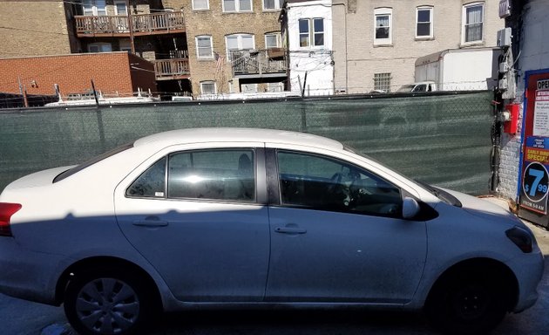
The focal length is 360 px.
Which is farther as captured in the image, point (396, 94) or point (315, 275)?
point (396, 94)

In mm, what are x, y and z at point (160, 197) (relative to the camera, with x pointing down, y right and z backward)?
(219, -829, -2648)

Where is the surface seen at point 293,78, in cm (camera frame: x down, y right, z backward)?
(-522, 109, -2122)

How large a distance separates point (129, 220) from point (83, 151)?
145 inches

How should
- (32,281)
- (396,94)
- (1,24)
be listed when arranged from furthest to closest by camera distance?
(1,24), (396,94), (32,281)

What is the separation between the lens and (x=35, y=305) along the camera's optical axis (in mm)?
3389

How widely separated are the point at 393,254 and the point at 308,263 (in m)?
0.62

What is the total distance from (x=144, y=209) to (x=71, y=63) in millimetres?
19946

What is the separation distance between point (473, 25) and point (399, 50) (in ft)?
13.4

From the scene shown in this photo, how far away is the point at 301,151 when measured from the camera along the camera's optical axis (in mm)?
2770

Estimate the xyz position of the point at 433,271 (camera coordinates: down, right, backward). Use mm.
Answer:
(766, 1170, -2672)

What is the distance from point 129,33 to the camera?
2636 cm

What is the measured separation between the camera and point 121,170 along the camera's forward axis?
2689mm

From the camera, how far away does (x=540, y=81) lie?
5.03 metres

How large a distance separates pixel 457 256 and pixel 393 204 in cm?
58

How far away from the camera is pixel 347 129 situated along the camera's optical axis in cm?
586

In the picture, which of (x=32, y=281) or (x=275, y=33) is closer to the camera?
(x=32, y=281)

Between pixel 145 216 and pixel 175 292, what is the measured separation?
61 centimetres

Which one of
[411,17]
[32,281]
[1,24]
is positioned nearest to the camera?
[32,281]

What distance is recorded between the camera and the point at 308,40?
2078cm

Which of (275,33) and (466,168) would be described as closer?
(466,168)

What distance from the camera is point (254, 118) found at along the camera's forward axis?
18.8ft

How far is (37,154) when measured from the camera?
5.64m
